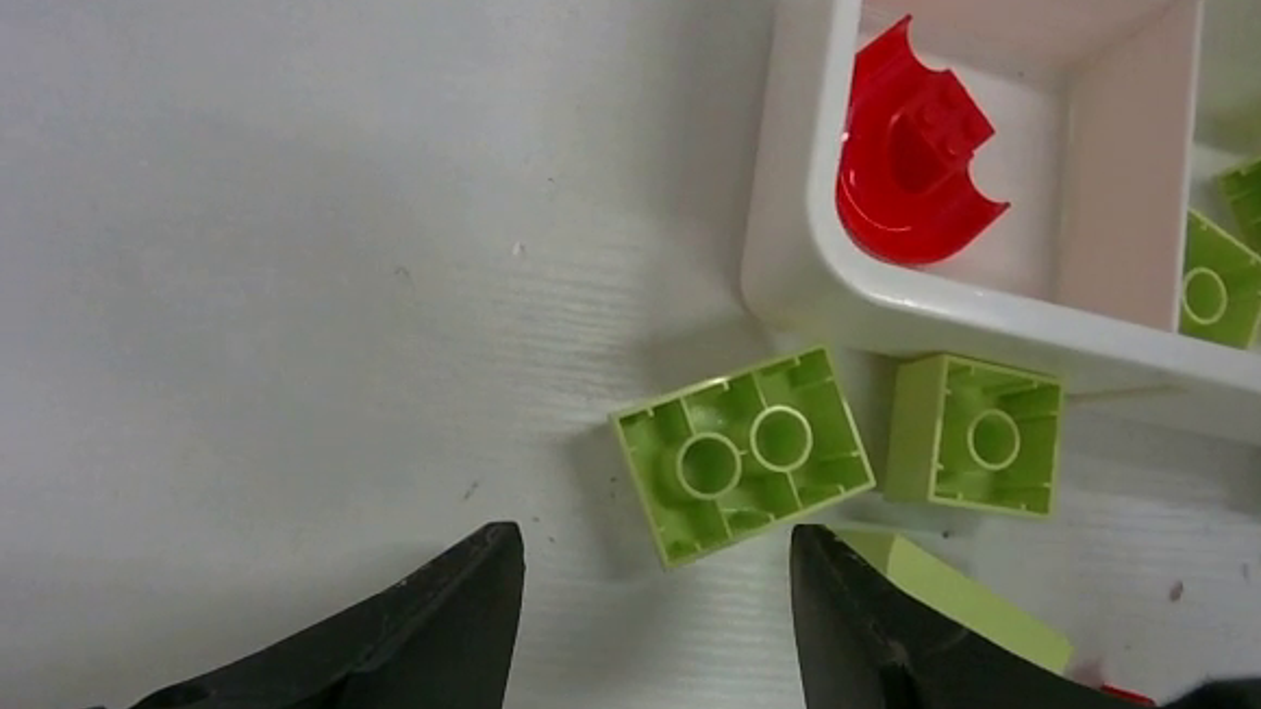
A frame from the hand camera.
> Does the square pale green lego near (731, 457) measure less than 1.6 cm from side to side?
no
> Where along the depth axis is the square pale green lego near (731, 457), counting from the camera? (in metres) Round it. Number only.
0.17
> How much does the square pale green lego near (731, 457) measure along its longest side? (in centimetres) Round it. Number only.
5
